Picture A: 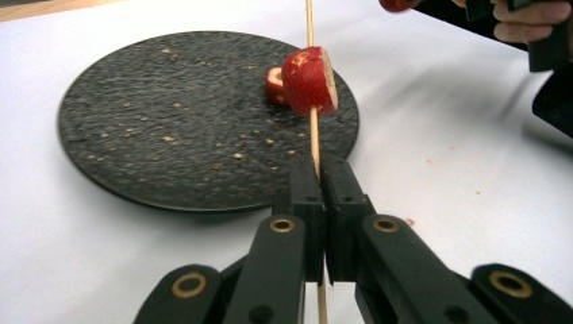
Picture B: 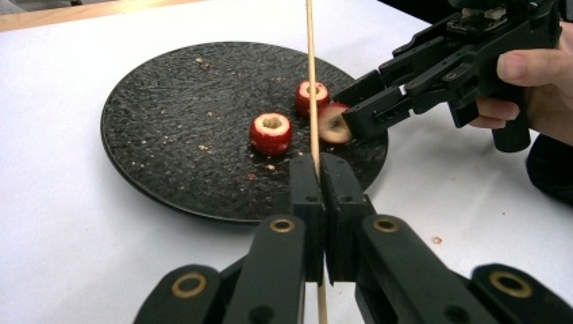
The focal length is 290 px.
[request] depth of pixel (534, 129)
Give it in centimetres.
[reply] 22.9
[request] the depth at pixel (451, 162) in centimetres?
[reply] 24.8
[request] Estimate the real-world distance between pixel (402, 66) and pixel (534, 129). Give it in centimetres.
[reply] 11.6
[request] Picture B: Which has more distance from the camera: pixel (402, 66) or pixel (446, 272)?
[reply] pixel (402, 66)
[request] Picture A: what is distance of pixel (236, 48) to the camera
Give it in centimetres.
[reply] 28.2
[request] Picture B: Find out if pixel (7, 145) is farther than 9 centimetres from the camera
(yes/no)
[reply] yes
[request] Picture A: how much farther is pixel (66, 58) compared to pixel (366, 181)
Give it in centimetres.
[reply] 5.9
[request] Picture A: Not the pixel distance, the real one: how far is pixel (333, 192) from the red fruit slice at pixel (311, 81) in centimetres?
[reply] 3.8
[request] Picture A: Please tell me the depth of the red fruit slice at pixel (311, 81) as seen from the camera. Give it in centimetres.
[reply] 9.7
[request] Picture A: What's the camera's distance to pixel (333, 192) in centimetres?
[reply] 8.2
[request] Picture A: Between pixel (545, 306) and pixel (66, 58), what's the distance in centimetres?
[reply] 35.1
